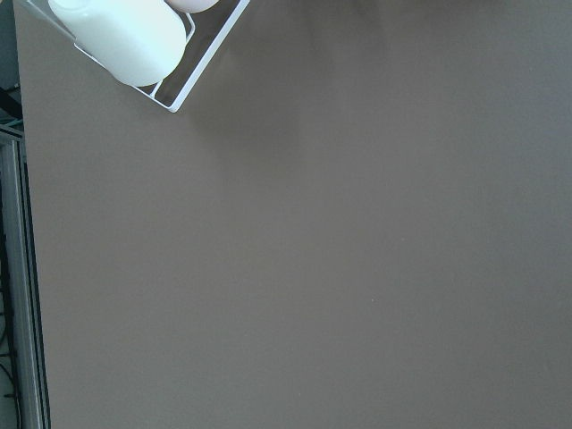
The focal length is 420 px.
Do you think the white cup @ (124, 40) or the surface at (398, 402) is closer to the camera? the white cup @ (124, 40)
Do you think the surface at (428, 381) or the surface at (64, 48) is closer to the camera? the surface at (428, 381)
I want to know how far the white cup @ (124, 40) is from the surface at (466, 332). 37.8cm
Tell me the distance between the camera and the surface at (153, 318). 41.9cm
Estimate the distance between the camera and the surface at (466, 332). 38.4cm
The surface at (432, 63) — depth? 40.3cm
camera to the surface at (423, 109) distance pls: 40.1cm
